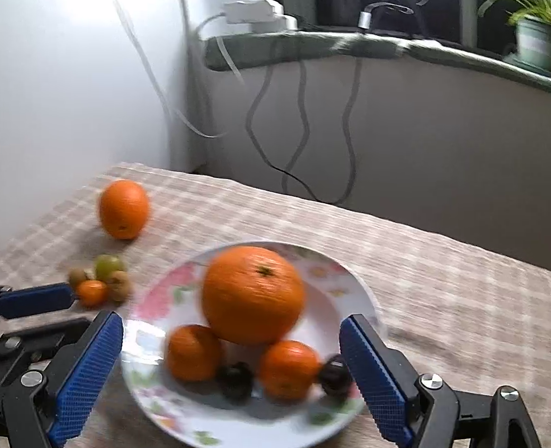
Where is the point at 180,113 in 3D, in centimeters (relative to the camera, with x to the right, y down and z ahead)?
(-21.3, -25.8, 66.1)

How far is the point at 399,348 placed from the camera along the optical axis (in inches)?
8.26

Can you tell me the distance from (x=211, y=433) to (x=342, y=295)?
13.4 cm

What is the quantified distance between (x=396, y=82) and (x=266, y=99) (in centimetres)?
26.2

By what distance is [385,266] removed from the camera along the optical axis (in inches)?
11.21

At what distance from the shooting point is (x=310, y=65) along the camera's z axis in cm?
52.5

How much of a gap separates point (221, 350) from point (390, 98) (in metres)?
0.506

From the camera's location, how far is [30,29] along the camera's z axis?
29.0 centimetres

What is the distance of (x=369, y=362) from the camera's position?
91mm

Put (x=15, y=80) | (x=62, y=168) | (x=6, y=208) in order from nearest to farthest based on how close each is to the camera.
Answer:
(x=15, y=80) < (x=6, y=208) < (x=62, y=168)

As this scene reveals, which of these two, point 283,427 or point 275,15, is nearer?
point 283,427

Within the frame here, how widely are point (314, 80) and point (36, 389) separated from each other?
1.943ft

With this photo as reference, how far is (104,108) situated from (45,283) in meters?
0.357

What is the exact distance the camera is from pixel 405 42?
439 mm

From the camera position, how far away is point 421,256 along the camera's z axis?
11.59 inches

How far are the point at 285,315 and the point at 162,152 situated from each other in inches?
22.36

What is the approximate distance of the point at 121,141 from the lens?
1.750ft

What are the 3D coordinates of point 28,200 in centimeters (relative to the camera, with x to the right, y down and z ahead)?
(-38.9, -4.1, 37.9)

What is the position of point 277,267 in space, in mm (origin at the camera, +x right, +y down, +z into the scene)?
(1, 28, 199)

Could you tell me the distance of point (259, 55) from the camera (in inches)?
21.88

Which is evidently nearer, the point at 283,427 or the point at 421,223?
the point at 283,427

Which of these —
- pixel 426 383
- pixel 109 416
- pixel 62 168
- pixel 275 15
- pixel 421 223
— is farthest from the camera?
pixel 421 223

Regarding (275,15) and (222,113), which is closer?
(275,15)
